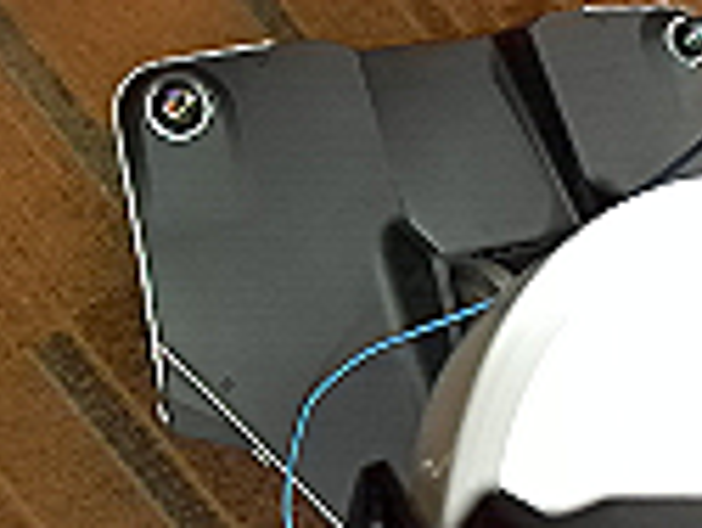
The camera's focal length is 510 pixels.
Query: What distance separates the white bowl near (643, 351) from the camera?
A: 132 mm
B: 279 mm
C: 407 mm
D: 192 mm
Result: A
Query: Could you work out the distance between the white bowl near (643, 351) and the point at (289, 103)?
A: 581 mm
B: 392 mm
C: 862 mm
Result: B
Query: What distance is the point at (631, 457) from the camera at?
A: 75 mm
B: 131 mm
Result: B
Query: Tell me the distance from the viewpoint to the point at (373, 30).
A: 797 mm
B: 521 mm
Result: A
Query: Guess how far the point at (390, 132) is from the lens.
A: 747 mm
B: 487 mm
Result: B
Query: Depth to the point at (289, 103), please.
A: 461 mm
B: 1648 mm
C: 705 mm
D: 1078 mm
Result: A
